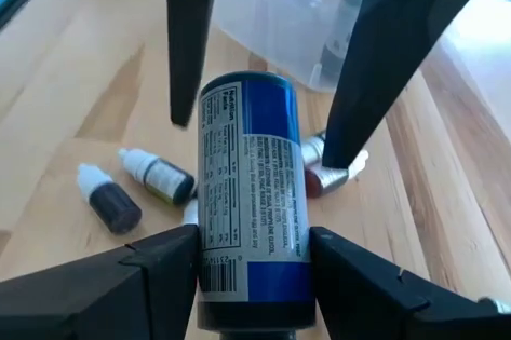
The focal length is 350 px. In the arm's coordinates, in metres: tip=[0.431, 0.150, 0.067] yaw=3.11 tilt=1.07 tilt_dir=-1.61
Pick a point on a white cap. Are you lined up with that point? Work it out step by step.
White cap: at (92, 178)
Where the gripper would land if lowered vertically: (259, 240)
Offset right in the picture ≈ -0.082 m
Offset up in the picture ≈ 0.067 m
Picture right, in the arm's axes = (cos(yaw), sin(yaw)) = (cos(3.11), sin(3.11)) = (-1.000, 0.032)
Picture up, in the arm's axes = (-sin(yaw), cos(yaw)) = (-0.032, -1.000)
Move = offset right × picture right + offset up × picture up = -0.082 × (-1.000, 0.032) + 0.067 × (-0.032, -1.000) = (0.080, -0.070) m
Goal = tip + move = (0.431, 0.150) + (0.080, -0.070) = (0.511, 0.080) m
Length of the move = √(0.080² + (-0.070)²) = 0.106 m
Lined up (within 0.02 m)? 0.106 ≥ 0.02, so no
